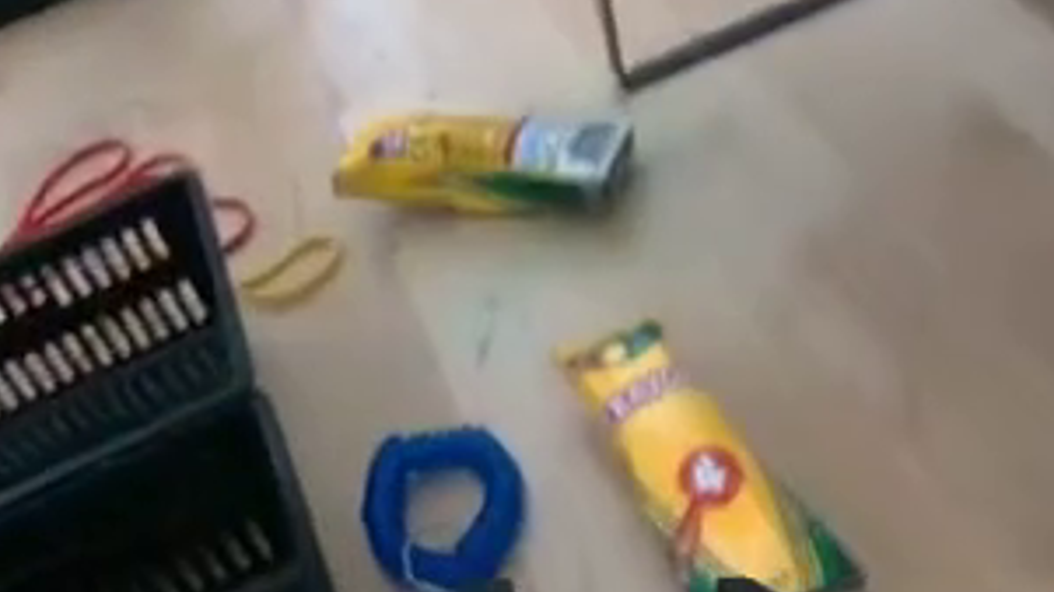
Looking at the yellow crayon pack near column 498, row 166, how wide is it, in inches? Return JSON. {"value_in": 1.2}
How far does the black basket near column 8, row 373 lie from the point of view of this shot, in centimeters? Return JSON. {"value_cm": 37.0}
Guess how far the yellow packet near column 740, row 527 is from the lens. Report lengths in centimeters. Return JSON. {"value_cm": 25.5}
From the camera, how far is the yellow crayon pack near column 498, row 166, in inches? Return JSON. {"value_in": 14.2}
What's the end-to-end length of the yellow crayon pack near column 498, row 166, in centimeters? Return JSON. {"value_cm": 9.5}
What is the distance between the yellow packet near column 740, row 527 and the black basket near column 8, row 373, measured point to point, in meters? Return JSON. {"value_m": 0.247}
